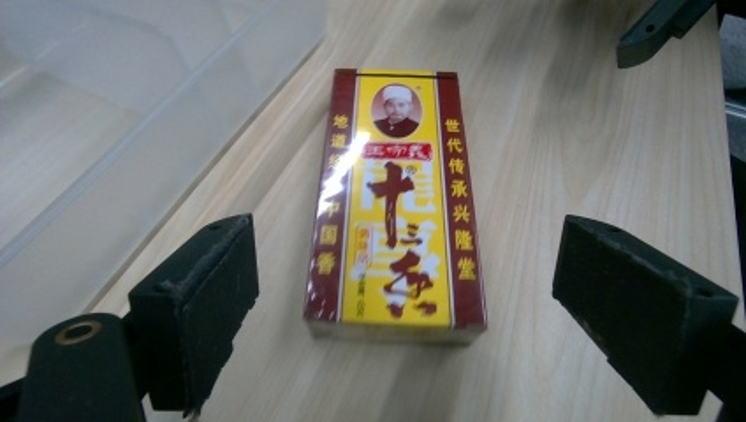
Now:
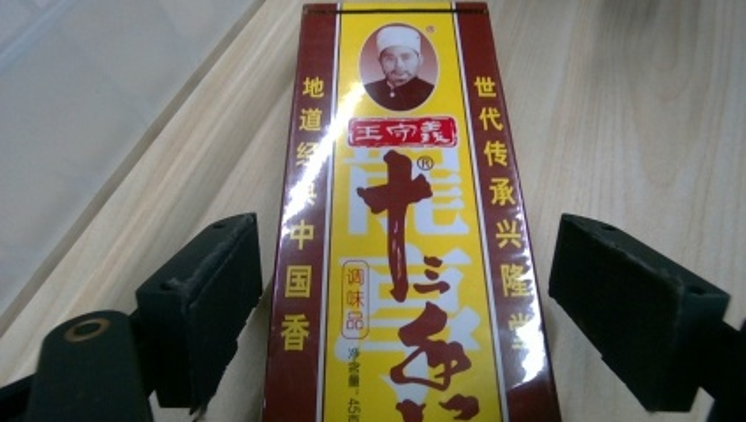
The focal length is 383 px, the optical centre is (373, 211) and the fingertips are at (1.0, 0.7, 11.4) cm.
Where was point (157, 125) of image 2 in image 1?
[228, 145]
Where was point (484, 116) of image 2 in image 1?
[450, 143]
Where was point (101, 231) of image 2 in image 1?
[188, 210]
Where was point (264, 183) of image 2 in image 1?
[302, 184]
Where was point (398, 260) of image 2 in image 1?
[391, 225]
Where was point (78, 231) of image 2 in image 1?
[173, 210]
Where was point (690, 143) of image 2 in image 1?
[599, 171]
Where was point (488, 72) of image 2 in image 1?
[455, 117]
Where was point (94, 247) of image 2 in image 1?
[183, 221]
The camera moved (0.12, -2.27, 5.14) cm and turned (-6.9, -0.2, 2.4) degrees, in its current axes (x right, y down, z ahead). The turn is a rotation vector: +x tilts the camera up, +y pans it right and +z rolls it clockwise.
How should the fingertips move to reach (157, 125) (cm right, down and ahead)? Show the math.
In image 1: (228, 145)
Lens distortion: small
Corrected for the turn = (228, 145) rotated by (6.9, 0.2, -2.4) degrees = (222, 103)
Shift in x = 222 - 157 = 65 px
Pixels from centre = 222 - 373 = -151 px
Depth = (focal length * move right - pixels from centre * move ahead) / shift = (383 * 0.12 - (-151) * 5.14) / 65 = (45.96 - (-776.14)) / 65 = 822.1 / 65 = 12.6 cm
Right of the camera = (x - centre x) * depth / focal length = (157 - 373) * 12.6 / 383 = -7.1 cm
Down from the camera = (y - centre y) * depth / focal length = (125 - 211) * 12.6 / 383 = -2.8 cm
From the fingertips = (right, down, depth) - fingertips = (-7.1, -2.8, 12.6) - (1.0, 0.7, 11.4) = (-8.1, -3.5, 1.2) cm
Would the fingertips close on that exact spot? no
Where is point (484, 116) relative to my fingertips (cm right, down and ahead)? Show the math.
In image 1: (450, 143)
Lens distortion: small
Corrected for the turn = (450, 143) rotated by (6.9, 0.2, -2.4) degrees = (450, 91)
Shift in x = 450 - 484 = -34 px
Pixels from centre = 450 - 373 = 77 px
Depth = (focal length * move right - pixels from centre * move ahead) / shift = (383 * 0.12 - 77 * 5.14) / (-34) = (45.96 - 395.78) / (-34) = -349.82 / (-34) = 10.3 cm
Right of the camera = (x - centre x) * depth / focal length = (484 - 373) * 10.3 / 383 = 3.0 cm
Down from the camera = (y - centre y) * depth / focal length = (116 - 211) * 10.3 / 383 = -2.6 cm
From the fingertips = (right, down, depth) - fingertips = (3.0, -2.6, 10.3) - (1.0, 0.7, 11.4) = (2.0, -3.3, -1.1) cm
Would the fingertips close on that exact spot? no
